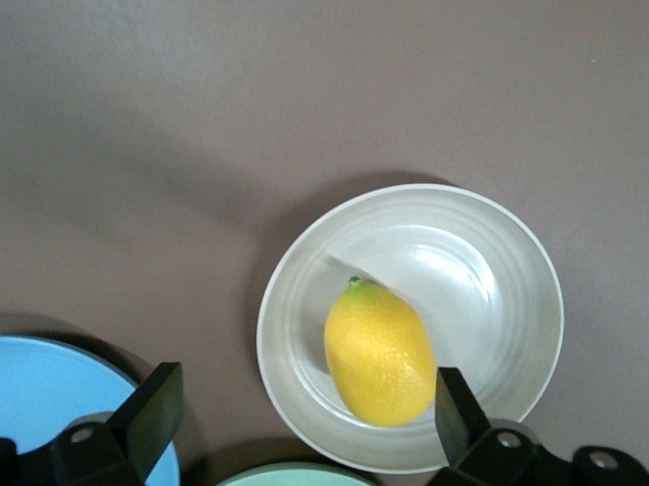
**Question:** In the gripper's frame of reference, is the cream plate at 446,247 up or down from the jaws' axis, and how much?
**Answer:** up by 3.7 centimetres

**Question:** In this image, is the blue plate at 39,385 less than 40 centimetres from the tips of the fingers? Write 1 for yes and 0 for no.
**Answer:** 1

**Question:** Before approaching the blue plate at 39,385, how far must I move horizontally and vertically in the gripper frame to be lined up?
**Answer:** left by 18.5 centimetres / down by 5.3 centimetres

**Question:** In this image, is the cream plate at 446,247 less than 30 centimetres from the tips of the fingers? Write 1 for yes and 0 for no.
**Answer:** 1

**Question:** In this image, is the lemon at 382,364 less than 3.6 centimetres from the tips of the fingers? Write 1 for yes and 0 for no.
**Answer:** 0

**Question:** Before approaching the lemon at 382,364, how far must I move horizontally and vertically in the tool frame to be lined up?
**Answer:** right by 3.5 centimetres / down by 2.1 centimetres

